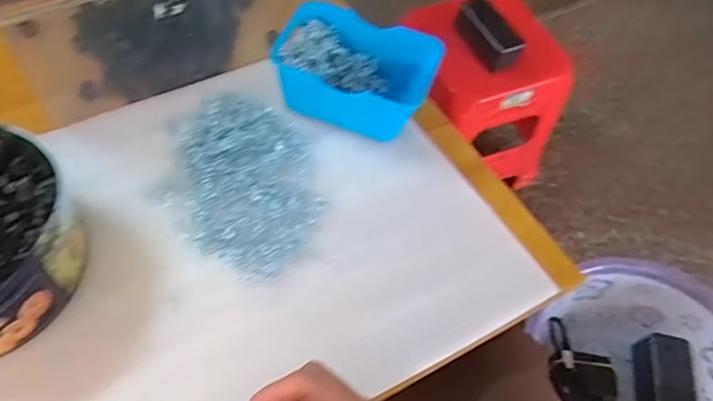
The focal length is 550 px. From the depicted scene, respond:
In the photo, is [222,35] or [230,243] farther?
[222,35]

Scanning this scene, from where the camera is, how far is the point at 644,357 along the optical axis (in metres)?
0.792

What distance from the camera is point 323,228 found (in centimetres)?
50.9

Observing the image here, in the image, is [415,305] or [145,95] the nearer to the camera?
[415,305]

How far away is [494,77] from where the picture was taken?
105.8 centimetres

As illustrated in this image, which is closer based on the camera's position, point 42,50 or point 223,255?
point 223,255

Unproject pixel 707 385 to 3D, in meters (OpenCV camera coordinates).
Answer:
(0.473, 0.257, 0.786)

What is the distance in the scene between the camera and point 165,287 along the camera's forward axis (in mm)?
446

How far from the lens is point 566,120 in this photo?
1.325 meters

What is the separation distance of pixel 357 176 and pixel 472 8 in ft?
1.849

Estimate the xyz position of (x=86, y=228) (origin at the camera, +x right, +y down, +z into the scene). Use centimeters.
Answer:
(-24.0, 2.5, 45.9)

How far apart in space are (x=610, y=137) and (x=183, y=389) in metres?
1.209

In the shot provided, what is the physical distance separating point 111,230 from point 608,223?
1.040 m

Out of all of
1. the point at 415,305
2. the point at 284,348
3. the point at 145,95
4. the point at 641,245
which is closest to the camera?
the point at 284,348

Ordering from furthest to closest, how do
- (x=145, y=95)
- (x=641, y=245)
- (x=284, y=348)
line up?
1. (x=641, y=245)
2. (x=145, y=95)
3. (x=284, y=348)

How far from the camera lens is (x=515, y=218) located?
0.550 meters

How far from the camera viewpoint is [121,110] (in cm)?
56.2

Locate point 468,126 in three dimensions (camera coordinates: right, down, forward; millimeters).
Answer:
(182, -120, 972)

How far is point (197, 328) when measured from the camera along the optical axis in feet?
1.420

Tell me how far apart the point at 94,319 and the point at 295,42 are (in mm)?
321

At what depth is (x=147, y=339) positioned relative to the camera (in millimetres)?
424

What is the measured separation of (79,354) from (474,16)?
0.837 metres

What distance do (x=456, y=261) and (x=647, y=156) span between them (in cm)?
94.7
